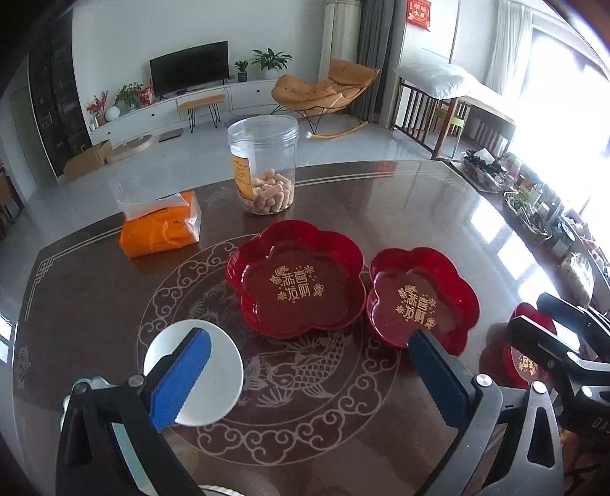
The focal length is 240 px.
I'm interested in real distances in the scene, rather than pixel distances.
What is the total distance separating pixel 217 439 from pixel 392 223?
1.436 ft

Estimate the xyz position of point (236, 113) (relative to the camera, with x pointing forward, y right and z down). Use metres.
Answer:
(2.119, -0.790, -1.635)

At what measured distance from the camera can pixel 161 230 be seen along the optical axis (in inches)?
12.72

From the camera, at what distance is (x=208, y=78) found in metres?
1.780

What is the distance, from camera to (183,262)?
0.337 metres

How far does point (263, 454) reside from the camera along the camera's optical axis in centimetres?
18.8

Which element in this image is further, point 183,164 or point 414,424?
point 183,164

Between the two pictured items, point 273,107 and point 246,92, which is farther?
point 273,107

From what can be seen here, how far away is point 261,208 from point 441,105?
2.082 m

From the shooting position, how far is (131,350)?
0.240 metres

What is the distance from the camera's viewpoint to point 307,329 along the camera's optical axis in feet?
0.892

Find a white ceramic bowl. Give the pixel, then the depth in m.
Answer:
(217, 375), 0.200 m

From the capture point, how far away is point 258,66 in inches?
73.40

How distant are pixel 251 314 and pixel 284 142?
0.840ft

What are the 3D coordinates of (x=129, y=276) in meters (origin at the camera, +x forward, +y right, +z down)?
(0.311, -0.303, 0.024)

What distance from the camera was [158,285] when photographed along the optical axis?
0.308m

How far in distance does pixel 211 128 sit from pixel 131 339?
2.340 m

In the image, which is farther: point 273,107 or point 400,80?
point 273,107
